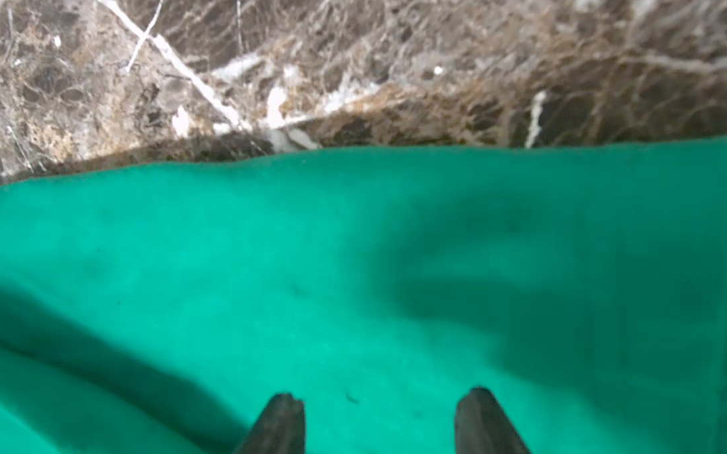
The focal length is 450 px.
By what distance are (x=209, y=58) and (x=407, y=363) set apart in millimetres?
101

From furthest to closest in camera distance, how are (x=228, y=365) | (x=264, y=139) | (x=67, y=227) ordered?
(x=67, y=227) → (x=228, y=365) → (x=264, y=139)

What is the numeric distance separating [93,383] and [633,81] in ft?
0.746

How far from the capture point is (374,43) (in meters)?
0.108

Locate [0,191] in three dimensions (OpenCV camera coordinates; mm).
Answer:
(-162, -16, 205)

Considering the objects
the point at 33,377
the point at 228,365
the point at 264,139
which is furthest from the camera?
the point at 33,377

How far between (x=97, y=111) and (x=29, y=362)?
0.411 feet

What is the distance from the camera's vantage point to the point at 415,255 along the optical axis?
11.3 centimetres

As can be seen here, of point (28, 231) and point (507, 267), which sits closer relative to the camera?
point (507, 267)

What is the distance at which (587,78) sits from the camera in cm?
8.8

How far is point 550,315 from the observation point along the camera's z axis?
4.05 inches

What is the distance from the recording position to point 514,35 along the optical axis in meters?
0.092

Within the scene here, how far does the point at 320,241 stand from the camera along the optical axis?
125mm

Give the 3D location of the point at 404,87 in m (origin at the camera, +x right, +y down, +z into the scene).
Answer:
(0.010, -0.033, 0.108)

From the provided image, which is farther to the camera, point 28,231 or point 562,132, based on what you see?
point 28,231

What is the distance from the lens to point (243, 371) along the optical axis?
161 millimetres

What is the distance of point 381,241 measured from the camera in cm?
11.6

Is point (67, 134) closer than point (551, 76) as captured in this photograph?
No

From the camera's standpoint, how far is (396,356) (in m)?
0.125

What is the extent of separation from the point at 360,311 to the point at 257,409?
0.063 metres

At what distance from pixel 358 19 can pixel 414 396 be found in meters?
0.094

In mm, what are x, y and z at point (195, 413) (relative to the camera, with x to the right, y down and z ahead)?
(-63, 64, 183)

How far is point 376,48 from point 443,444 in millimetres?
100
